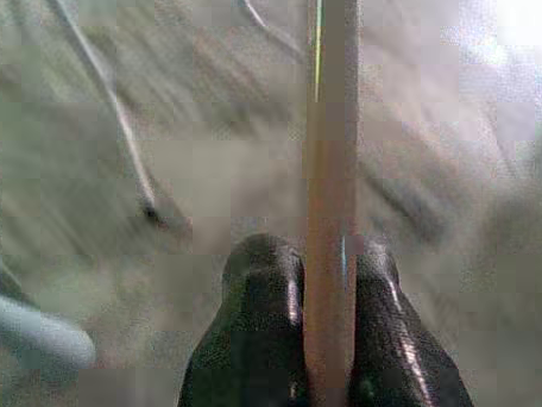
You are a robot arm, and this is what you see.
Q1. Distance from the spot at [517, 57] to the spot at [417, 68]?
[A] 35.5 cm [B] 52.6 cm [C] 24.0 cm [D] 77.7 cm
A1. C

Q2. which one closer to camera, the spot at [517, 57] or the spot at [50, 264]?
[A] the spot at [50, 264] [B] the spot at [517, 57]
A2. A

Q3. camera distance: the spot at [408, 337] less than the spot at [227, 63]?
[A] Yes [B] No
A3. A

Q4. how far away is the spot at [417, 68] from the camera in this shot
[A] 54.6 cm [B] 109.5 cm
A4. B

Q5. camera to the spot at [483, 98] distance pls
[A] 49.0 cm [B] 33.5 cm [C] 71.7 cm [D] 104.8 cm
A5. D

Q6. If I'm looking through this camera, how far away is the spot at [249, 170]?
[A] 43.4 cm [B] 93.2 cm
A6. B

